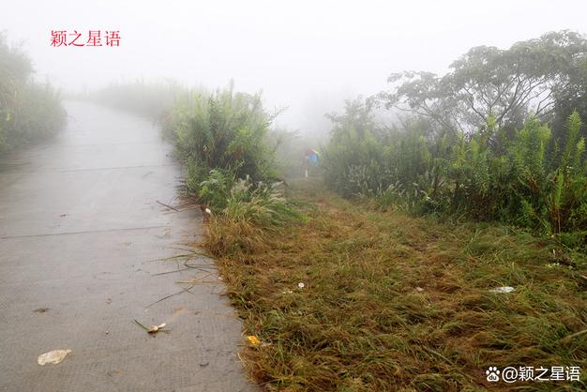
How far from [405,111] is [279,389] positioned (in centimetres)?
1001

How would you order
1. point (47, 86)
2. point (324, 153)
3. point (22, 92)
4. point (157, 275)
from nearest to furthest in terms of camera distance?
1. point (157, 275)
2. point (324, 153)
3. point (22, 92)
4. point (47, 86)

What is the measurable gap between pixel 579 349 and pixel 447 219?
86.8 inches

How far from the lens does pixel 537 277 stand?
2.63 meters

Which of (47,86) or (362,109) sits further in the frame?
(47,86)

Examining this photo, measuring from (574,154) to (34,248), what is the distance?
5012 millimetres

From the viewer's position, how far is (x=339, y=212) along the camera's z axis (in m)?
4.90

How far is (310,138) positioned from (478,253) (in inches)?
519

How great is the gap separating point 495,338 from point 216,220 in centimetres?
229

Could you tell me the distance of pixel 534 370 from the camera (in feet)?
5.81

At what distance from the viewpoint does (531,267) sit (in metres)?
2.77

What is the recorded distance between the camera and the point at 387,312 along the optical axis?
7.36 ft

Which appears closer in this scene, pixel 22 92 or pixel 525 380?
pixel 525 380

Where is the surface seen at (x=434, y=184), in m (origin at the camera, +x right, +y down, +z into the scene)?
(1.59, -0.13, 4.42)

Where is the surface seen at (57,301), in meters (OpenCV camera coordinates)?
(-1.46, 0.65, 2.41)

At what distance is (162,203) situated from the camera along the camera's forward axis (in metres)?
4.47

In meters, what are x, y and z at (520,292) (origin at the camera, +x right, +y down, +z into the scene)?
(1.38, 0.59, 2.39)

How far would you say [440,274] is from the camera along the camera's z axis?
2.83 m

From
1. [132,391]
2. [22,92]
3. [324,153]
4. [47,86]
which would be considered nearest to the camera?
[132,391]

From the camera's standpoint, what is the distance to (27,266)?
9.54 ft

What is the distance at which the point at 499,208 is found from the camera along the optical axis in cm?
377

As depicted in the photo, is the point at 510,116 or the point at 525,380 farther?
the point at 510,116

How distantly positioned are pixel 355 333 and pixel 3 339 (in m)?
1.84
